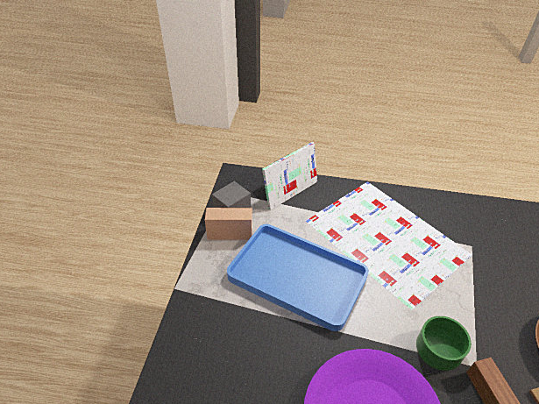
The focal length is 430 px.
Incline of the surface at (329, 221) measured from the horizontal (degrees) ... 0
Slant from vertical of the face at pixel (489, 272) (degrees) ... 90
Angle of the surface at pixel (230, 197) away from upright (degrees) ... 90
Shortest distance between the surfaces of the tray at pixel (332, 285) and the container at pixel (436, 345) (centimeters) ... 12.4
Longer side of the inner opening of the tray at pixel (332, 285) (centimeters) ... 23.4
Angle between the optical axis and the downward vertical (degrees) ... 46
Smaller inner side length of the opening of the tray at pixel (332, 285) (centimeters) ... 14.2
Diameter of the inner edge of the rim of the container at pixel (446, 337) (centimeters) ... 7.5
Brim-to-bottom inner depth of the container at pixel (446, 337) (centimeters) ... 3.7
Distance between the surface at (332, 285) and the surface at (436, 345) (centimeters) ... 21.5
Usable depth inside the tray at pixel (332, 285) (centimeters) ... 1.5
